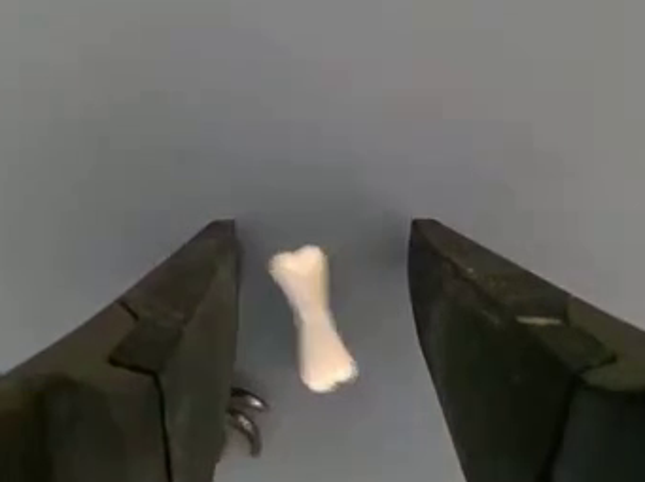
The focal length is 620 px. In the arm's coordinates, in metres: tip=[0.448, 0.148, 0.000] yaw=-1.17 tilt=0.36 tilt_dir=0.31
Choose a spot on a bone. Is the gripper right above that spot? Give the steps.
Bone: pixel (314, 316)
Spot straight below the gripper: (319, 260)
Gap right in the picture: about -0.001 m
Gap up in the picture: about -0.009 m
Picture right, in the arm's axes = (cos(yaw), sin(yaw)) = (cos(-1.17), sin(-1.17)) = (0.390, -0.921)
Picture up, in the arm's axes = (-sin(yaw), cos(yaw)) = (0.921, 0.390)
Move = gap right * picture right + gap up * picture up = -0.001 * (0.390, -0.921) + (-0.009) * (0.921, 0.390) = (-0.009, -0.003) m
New position = tip + move = (0.448, 0.148) + (-0.009, -0.003) = (0.439, 0.145) m
Distance to move = sqrt((-0.009)^2 + (-0.003)^2) = 0.009 m
Lined up (within 0.02 m)? 0.009 < 0.02, so yes
